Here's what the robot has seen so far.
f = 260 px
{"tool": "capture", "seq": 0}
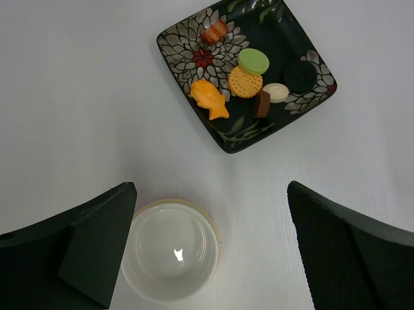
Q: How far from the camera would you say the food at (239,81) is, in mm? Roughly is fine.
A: 357 mm.
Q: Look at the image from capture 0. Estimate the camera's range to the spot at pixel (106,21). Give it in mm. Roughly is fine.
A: 370 mm.
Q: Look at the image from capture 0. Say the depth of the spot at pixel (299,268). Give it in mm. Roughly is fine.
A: 352 mm.
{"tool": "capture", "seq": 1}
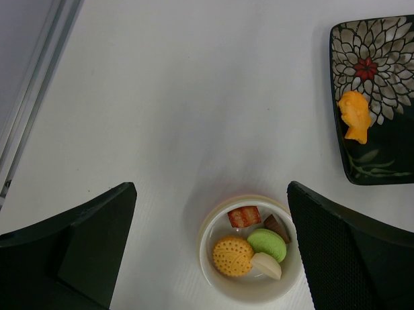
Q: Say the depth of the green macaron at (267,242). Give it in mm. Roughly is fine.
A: 280 mm.
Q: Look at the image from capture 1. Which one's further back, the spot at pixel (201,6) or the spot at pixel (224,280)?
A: The spot at pixel (201,6).
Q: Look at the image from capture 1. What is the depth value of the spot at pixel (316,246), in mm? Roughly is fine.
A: 107 mm.
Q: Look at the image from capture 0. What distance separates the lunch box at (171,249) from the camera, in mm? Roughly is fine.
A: 331 mm.
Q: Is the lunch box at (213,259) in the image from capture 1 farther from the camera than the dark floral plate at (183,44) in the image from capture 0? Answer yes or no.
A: No.
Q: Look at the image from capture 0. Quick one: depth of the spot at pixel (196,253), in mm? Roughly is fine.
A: 330 mm.
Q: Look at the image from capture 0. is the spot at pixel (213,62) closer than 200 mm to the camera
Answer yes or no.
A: No.
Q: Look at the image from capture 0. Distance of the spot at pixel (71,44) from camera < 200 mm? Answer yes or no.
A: No.
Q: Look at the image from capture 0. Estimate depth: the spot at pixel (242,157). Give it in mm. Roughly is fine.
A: 363 mm.
